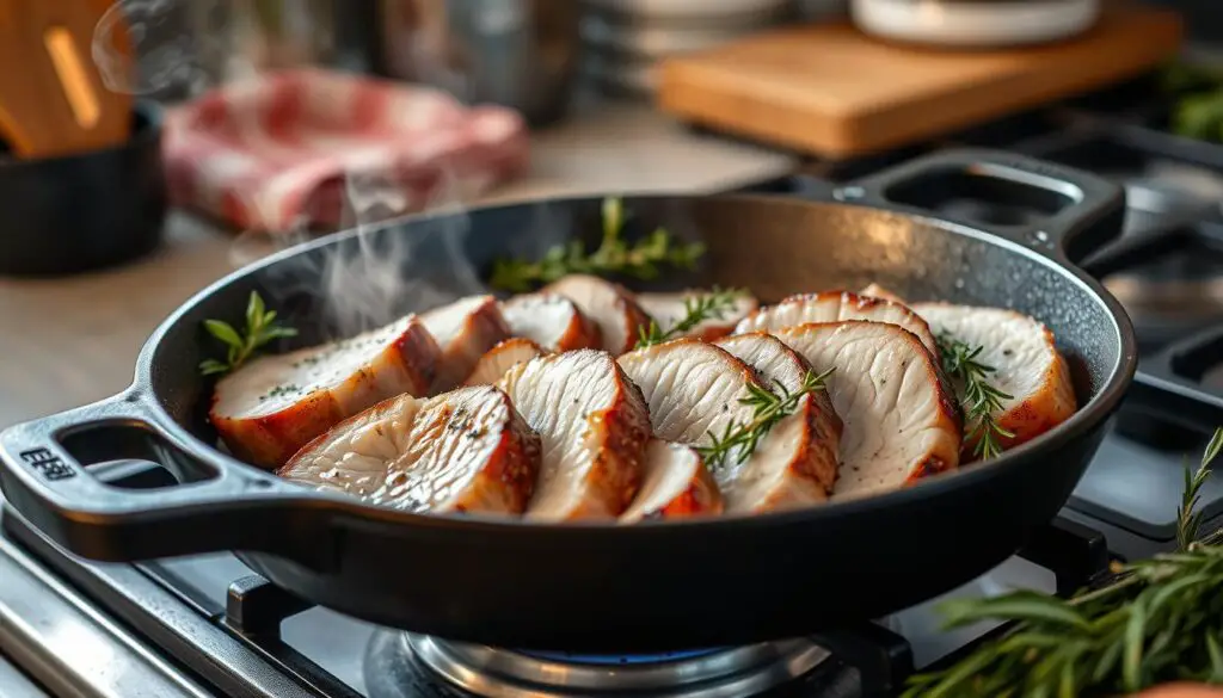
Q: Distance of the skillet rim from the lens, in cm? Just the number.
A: 62.4
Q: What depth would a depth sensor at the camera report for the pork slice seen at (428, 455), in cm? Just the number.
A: 70.4
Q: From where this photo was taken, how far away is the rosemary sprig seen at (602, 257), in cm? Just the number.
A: 89.7
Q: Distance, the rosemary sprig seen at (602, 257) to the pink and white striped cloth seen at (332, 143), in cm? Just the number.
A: 36.9
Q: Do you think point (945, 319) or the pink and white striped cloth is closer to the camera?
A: point (945, 319)
